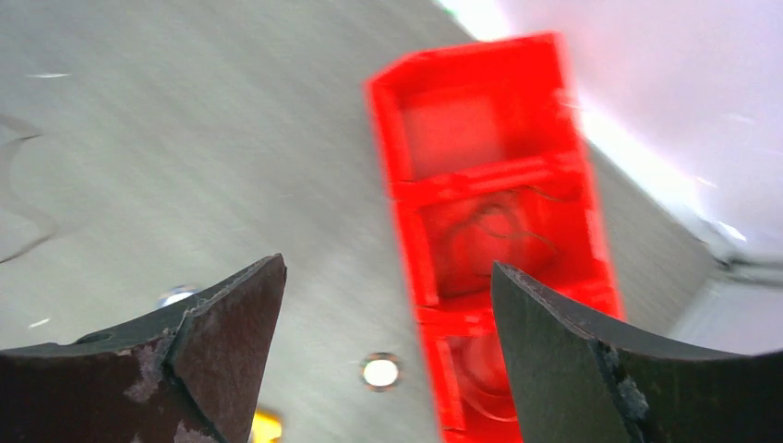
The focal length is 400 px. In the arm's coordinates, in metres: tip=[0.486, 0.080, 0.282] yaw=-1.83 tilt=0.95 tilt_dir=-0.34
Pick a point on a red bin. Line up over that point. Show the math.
Red bin: at (481, 65)
Going straight down, the gripper lands at: (361, 256)
Error right in the picture ≈ 0.111 m
Error up in the picture ≈ 0.185 m
Picture right, in the arm's axes = (cos(yaw), sin(yaw)) = (cos(-1.83), sin(-1.83)) = (-0.256, -0.967)
Picture up, in the arm's axes = (-sin(yaw), cos(yaw)) = (0.967, -0.256)
Move = error right × picture right + error up × picture up = 0.111 × (-0.256, -0.967) + 0.185 × (0.967, -0.256) = (0.150, -0.155) m
Target = tip + move = (0.486, 0.080) + (0.150, -0.155) = (0.636, -0.075) m
Distance to move = √(0.150² + (-0.155)²) = 0.216 m
Lined up before moving (within 0.02 m)? 0.216 ≥ 0.02, so no
